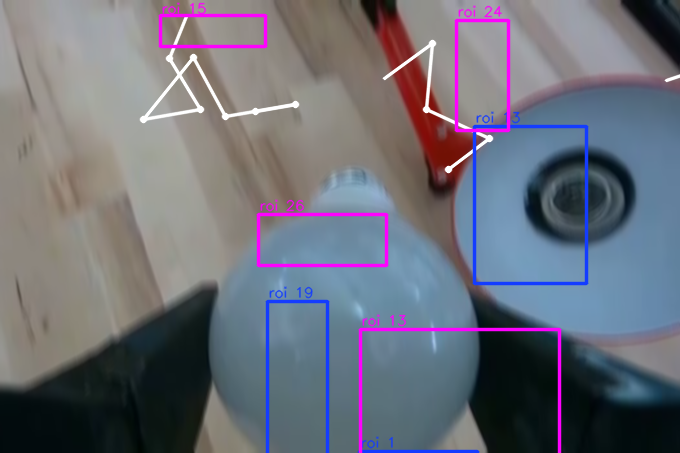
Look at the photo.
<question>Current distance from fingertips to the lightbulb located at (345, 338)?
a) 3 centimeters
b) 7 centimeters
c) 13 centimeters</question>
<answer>a) 3 centimeters</answer>
